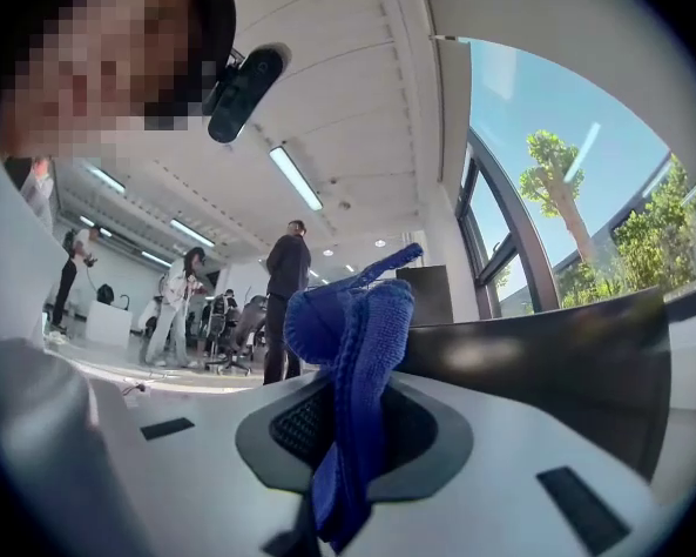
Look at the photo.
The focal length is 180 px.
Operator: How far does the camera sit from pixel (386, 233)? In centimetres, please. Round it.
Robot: 355
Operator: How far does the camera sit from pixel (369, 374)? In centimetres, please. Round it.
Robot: 8
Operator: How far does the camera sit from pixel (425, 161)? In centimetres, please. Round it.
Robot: 201
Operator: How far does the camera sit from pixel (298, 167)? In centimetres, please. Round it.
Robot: 243
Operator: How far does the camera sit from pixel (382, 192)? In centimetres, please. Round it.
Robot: 290
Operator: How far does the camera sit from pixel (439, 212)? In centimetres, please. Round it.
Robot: 208
